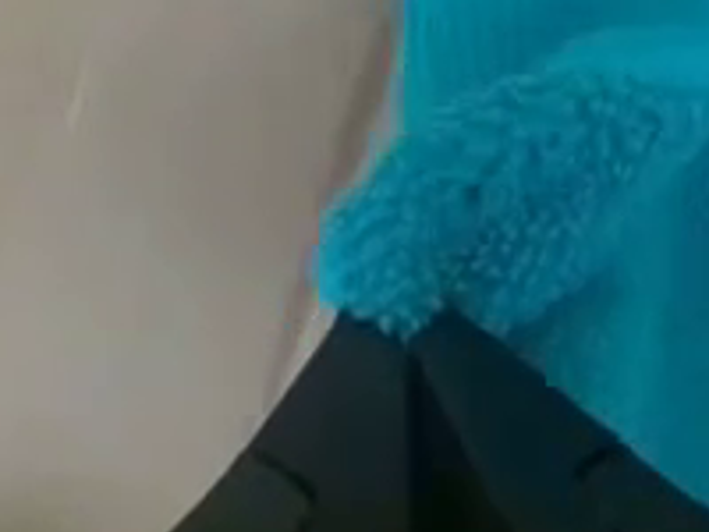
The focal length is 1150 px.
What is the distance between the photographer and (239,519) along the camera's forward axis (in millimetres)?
67

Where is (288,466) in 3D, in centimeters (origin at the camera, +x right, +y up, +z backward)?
(-0.4, -1.2, -7.3)

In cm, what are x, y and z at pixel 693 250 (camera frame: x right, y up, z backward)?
(4.3, 0.2, -15.1)

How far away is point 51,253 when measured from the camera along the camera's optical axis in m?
0.156

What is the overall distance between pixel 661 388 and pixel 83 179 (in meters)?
0.081

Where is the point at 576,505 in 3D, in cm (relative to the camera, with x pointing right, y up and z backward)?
(1.3, -1.4, -7.0)

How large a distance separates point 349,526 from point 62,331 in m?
0.101

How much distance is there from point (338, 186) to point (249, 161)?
1.3 centimetres

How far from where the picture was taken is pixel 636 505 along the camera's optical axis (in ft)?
0.229

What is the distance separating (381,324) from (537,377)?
1.7cm

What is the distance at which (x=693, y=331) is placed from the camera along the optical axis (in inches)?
6.07

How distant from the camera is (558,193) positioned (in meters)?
0.118

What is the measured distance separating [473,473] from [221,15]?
0.299 feet

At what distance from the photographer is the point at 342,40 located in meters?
0.151

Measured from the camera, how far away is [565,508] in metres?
0.069

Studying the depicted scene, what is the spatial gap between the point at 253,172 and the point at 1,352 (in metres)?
0.044

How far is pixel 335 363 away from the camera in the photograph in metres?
0.092

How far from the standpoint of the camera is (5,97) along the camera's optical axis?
150mm
